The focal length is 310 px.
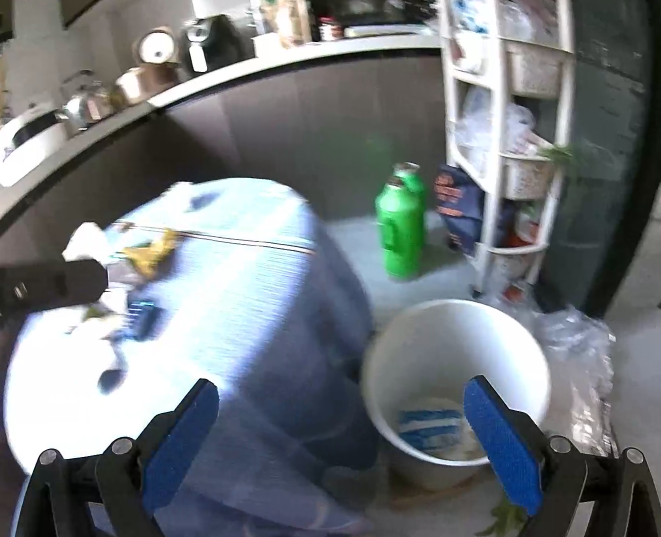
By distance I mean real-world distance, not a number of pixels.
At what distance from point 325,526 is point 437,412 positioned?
0.229 m

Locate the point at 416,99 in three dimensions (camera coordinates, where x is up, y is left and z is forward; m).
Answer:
(0.630, -0.306, 0.978)

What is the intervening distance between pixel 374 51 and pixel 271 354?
107.5 cm

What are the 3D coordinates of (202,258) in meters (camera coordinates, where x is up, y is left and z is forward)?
(0.014, 0.150, 0.338)

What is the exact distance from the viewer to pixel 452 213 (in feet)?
2.891

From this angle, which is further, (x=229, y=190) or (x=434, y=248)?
(x=434, y=248)

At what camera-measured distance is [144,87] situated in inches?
38.43

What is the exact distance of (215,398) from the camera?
102 mm

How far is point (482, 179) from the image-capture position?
72.9cm

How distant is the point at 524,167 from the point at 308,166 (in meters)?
0.803

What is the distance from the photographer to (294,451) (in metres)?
0.276

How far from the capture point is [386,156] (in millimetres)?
1133

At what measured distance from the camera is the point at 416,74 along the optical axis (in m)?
0.918

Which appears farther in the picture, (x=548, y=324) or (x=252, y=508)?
(x=548, y=324)

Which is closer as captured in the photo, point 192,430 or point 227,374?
point 192,430

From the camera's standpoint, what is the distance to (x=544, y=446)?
5.6 centimetres

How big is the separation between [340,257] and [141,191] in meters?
0.975

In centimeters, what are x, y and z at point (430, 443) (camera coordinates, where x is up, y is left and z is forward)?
(-22.6, -13.0, 34.0)

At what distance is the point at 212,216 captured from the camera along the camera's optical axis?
1.385 ft

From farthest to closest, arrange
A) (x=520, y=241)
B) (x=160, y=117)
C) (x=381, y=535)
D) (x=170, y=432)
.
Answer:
(x=160, y=117)
(x=520, y=241)
(x=381, y=535)
(x=170, y=432)

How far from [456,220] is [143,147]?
115.7cm

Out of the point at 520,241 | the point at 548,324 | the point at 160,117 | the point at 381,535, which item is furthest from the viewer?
the point at 160,117

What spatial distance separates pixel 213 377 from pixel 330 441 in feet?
0.747
